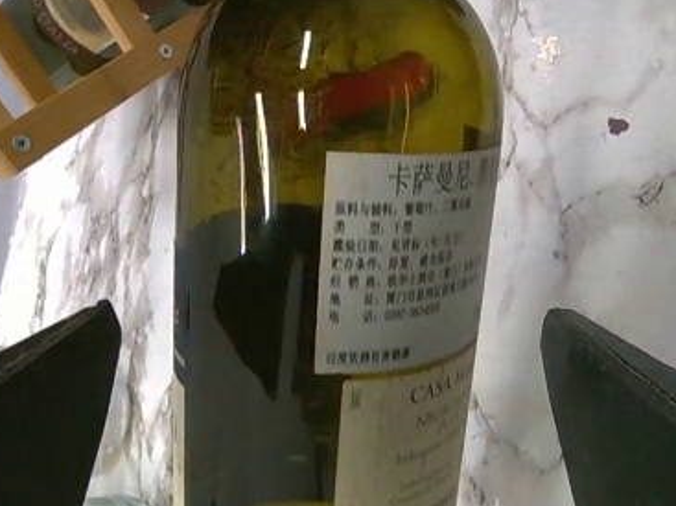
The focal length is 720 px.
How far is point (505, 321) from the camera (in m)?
0.325
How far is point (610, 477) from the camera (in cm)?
11.1
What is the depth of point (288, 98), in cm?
13.9
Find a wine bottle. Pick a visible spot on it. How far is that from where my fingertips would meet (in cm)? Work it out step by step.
Where the fingertips would meet: pixel (328, 327), depth ~ 14.9 cm
Wine bottle: pixel (341, 107), depth ~ 13.8 cm
Forward = object depth - fingertip depth = 13.8 - 14.9 = -1.1 cm
Right of the fingertips ~ 0.3 cm
Down from the fingertips ~ -4.3 cm
Distance = sqrt(forward**2 + right**2 + down**2) = sqrt((-1.1)**2 + 0.3**2 + (-4.3)**2) = 4.4 cm
